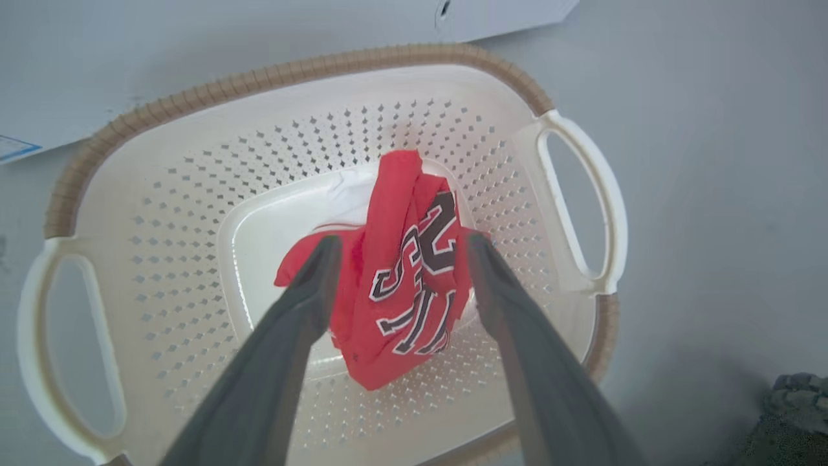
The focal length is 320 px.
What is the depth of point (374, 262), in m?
0.24
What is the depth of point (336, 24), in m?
0.25
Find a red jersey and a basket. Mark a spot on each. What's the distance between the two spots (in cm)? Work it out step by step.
Red jersey: pixel (400, 272), depth ~ 23.9 cm
Basket: pixel (194, 195), depth ~ 25.4 cm
Offset across the image ~ 17.6 cm
Depth offset = 25.4 - 23.9 = 1.5 cm
Total distance = sqrt(offset across the image**2 + depth offset**2) = sqrt(17.6**2 + 1.5**2) = 17.7 cm
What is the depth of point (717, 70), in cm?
41.2
